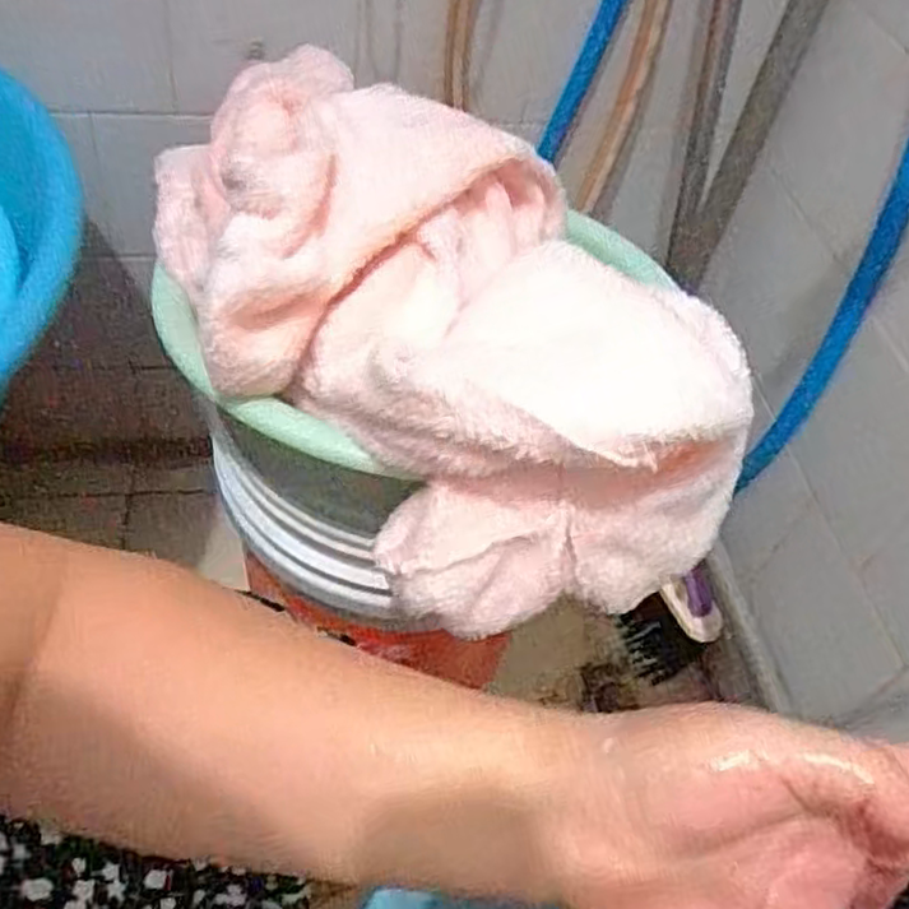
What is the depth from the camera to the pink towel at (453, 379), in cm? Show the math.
Opposite edges: (217, 109), (696, 565)
True size parallel to the image plane ≈ 36.4 cm
Apparent size = sqrt((696 - 217)^2 + (565 - 109)^2) = 661 px
Focal length ≈ 880 px
Distance from the camera = focal length * true size / apparent size = 880 * 36.4 / 661 = 48.5 cm
